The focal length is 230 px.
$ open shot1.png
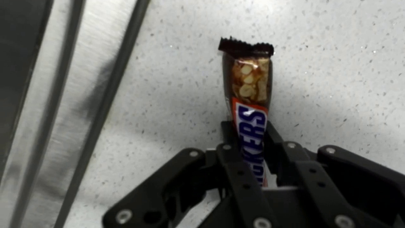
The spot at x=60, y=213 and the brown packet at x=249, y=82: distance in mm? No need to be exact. About 184 mm, straight-line.
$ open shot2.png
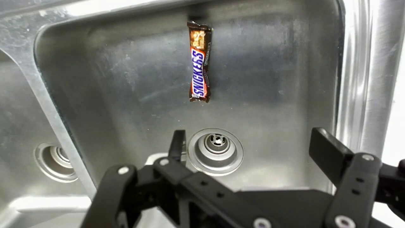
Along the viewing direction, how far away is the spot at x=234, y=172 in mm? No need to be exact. 472 mm, roughly.
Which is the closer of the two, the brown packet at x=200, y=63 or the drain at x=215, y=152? Should be the brown packet.
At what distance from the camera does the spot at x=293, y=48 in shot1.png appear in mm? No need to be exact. Roughly 164 mm from the viewpoint.
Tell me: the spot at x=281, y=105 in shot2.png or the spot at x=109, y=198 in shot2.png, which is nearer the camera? The spot at x=109, y=198 in shot2.png, by the look of it.
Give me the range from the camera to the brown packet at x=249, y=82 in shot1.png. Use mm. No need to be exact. 139 mm.
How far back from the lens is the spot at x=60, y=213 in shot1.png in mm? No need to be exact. Roughly 191 mm.
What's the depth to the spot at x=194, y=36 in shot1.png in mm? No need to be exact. 154 mm from the camera.
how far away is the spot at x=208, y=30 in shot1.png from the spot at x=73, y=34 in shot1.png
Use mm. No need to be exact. Roughly 86 mm.
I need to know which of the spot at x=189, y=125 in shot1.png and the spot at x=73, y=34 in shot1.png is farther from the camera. The spot at x=189, y=125 in shot1.png, I'd say.
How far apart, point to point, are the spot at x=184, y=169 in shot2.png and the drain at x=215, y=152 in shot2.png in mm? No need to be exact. Approximately 363 mm.
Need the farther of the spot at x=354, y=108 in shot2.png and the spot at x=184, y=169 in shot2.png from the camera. The spot at x=354, y=108 in shot2.png is farther.
